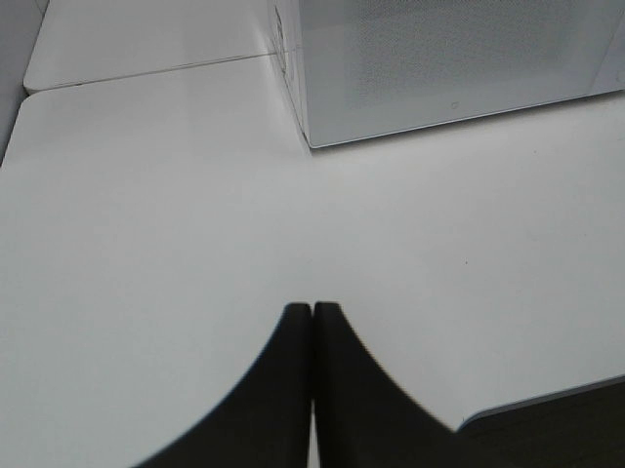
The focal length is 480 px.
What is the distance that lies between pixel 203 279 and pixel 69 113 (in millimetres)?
368

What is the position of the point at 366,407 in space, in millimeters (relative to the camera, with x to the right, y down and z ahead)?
(9, 29, 73)

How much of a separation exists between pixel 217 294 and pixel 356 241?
5.88 inches

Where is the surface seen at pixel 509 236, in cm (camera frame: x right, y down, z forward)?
(19.9, 2.4, 48.5)

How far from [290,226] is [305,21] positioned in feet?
0.67

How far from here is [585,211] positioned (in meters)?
0.50

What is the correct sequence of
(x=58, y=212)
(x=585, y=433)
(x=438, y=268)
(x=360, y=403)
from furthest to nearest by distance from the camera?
(x=58, y=212), (x=438, y=268), (x=585, y=433), (x=360, y=403)

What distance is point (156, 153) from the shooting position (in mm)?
610

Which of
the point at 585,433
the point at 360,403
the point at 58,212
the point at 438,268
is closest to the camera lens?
the point at 360,403

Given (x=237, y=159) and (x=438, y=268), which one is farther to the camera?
(x=237, y=159)

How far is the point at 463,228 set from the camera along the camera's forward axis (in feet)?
1.63

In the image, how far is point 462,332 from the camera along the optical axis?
42.1 cm

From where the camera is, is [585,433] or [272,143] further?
[272,143]

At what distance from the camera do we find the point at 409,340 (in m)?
0.42

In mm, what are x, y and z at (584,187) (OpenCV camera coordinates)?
(294, -27, 522)

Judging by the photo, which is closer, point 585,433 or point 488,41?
point 585,433

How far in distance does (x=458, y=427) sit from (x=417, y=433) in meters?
0.35

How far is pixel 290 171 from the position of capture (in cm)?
57.1

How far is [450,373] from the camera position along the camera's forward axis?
398 mm

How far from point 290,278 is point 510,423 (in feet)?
0.73

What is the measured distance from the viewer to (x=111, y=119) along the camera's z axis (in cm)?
66.3

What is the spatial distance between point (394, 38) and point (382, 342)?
294mm

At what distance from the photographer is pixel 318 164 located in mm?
575
